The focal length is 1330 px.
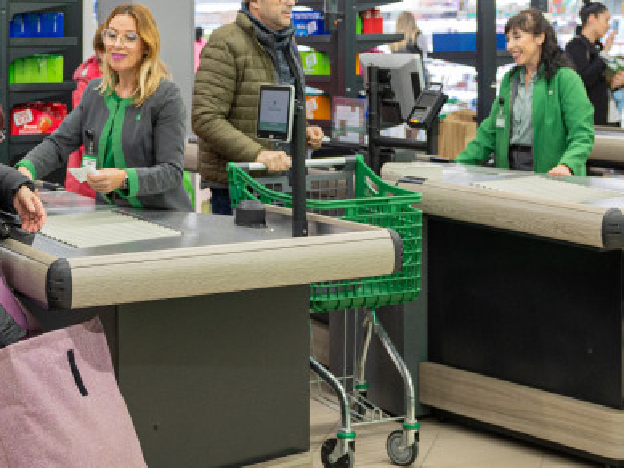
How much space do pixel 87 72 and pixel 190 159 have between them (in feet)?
2.09

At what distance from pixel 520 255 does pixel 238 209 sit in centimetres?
134

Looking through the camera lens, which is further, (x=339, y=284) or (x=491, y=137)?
(x=491, y=137)

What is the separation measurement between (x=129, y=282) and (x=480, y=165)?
2.77 meters

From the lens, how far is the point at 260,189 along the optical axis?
4267mm

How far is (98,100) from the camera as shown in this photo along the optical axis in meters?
4.50

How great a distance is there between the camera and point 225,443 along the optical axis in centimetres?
382

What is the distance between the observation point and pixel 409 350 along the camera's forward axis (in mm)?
5200

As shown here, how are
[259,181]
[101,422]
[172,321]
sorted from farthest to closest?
1. [259,181]
2. [172,321]
3. [101,422]

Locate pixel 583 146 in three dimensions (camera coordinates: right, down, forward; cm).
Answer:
(105, -34, 539)

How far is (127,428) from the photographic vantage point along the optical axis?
3.13 meters

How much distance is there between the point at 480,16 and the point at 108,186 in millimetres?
4214

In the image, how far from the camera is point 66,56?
7760mm

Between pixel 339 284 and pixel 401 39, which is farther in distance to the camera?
pixel 401 39

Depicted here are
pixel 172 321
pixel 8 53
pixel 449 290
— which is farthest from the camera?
pixel 8 53

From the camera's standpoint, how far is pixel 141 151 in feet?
14.3

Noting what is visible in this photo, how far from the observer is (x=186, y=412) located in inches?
146

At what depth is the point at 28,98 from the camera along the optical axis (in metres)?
7.63

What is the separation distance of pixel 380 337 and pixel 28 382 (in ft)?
6.52

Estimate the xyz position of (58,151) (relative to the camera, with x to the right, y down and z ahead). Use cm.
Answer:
(-87, -29, 452)

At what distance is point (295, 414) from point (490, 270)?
132 centimetres

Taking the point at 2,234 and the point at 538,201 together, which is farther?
the point at 538,201

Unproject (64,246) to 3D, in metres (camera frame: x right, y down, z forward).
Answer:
(-0.67, 0.03, 3.55)
